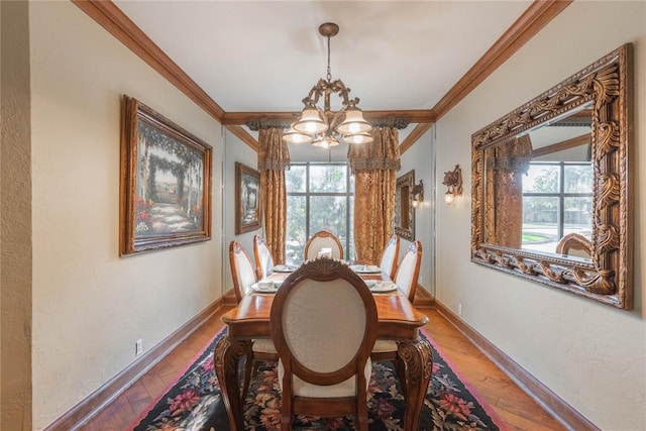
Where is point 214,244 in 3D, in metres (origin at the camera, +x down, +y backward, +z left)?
(0.37, -3.78, 1.39)

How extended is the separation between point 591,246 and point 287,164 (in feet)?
10.5

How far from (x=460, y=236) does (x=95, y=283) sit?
3.22 metres

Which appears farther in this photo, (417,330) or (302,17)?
(302,17)

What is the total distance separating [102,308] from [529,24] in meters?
3.47

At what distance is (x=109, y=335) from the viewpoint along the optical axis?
2012 millimetres

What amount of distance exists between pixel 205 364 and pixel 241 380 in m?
0.42

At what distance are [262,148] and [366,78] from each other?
1.66 m

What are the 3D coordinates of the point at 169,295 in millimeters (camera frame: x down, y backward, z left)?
(736, -2725, 1420)

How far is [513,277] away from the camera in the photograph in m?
2.26

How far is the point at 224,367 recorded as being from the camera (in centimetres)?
156

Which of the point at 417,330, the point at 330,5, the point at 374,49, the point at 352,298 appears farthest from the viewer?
the point at 374,49

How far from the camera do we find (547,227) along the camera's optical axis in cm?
191

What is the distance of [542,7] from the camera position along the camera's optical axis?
6.20 ft

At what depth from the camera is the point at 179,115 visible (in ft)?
9.55

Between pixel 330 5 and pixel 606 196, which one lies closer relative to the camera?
pixel 606 196

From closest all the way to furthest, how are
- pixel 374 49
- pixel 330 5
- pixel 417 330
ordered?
1. pixel 417 330
2. pixel 330 5
3. pixel 374 49

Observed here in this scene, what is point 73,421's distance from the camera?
5.61 feet

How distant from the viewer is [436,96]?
3.40 meters

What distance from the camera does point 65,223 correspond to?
5.52 feet

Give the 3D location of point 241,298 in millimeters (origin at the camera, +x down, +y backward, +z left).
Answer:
(602, -2148, 591)

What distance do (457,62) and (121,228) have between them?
307 cm

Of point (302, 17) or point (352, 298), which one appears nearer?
point (352, 298)
